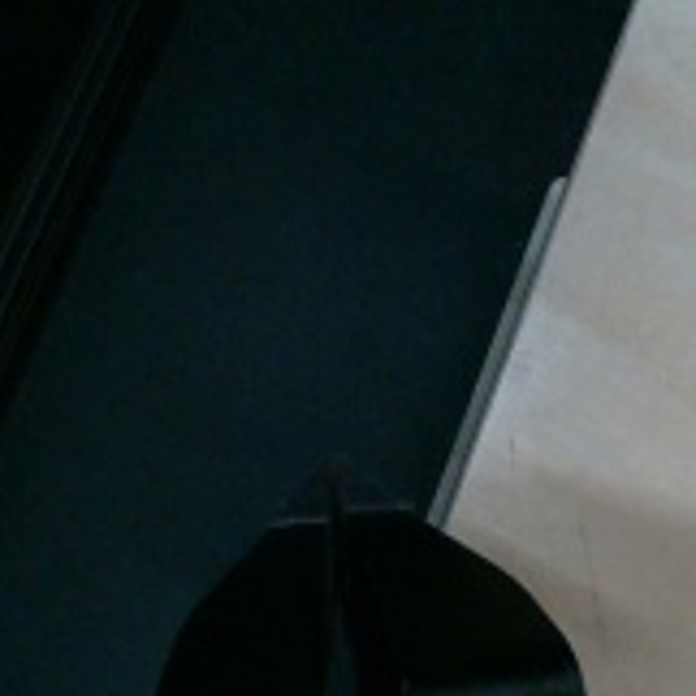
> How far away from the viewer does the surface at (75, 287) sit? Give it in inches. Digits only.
10.6
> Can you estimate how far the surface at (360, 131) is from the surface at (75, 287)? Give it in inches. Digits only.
5.1
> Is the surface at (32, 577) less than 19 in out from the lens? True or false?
True.
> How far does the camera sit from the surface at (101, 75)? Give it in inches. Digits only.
11.1
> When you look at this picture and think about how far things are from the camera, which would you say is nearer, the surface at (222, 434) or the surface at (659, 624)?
surface at (659, 624)
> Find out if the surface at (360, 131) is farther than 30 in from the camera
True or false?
False.
